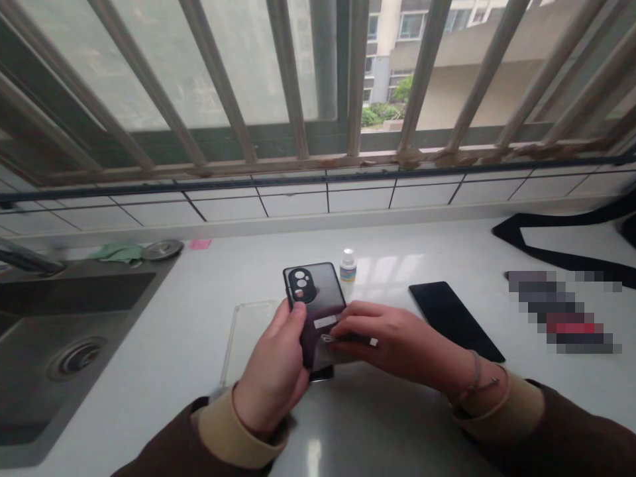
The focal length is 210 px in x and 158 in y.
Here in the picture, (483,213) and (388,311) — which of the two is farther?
(483,213)

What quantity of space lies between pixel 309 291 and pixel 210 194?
0.352 meters

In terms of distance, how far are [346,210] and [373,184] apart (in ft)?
0.329

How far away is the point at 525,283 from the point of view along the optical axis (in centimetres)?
36.1

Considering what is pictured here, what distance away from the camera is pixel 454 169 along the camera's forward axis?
434 mm

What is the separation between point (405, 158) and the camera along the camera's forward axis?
1.351 ft

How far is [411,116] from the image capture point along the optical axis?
364 mm

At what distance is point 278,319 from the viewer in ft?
0.886

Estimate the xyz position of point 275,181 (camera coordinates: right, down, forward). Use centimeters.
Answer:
(-8.6, -15.3, 43.8)

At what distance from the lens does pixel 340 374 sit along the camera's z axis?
0.289m

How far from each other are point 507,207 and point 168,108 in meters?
0.737

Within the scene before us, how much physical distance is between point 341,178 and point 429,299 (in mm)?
350

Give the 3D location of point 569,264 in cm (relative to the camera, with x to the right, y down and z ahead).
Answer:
(50.3, 7.0, 40.3)

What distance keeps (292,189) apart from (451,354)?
1.421ft

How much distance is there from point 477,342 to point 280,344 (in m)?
0.283

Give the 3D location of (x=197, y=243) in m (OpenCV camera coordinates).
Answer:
(-0.295, 0.018, 0.533)

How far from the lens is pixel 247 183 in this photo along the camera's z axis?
0.443 meters

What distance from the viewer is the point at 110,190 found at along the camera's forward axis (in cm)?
44.5

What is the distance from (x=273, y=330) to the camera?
0.819 feet
